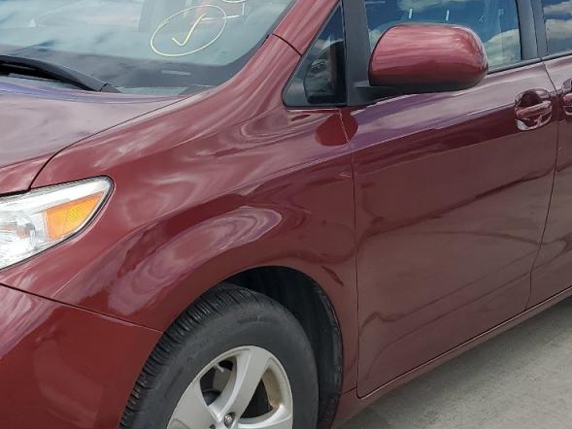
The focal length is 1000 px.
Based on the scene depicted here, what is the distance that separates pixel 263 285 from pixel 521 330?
2242 mm

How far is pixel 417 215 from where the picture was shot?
282 cm

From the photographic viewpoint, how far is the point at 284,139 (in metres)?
2.41

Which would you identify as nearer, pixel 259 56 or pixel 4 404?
pixel 4 404

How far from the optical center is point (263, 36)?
98.8 inches

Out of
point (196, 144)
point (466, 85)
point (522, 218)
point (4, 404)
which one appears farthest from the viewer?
point (522, 218)

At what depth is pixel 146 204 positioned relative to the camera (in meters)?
2.05

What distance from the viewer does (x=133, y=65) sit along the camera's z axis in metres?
2.52

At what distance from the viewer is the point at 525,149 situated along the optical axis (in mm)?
3255

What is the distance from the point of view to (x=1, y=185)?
1949mm

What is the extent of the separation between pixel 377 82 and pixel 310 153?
28 cm

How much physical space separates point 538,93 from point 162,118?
156cm

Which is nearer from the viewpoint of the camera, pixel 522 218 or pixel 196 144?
pixel 196 144

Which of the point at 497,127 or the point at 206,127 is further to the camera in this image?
the point at 497,127

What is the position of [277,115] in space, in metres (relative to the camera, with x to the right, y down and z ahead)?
(-0.02, -0.24, 2.42)

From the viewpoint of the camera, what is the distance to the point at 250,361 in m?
2.33

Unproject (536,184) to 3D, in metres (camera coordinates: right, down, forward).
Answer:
(0.81, -0.10, 3.35)

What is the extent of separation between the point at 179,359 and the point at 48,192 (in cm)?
45

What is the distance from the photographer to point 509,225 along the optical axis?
3270 mm

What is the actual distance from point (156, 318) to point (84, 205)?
0.91 feet

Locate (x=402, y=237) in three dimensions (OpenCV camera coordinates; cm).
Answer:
(31, 6, 278)

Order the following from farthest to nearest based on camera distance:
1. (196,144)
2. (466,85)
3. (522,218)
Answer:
(522,218)
(466,85)
(196,144)

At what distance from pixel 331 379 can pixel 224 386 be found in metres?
0.45
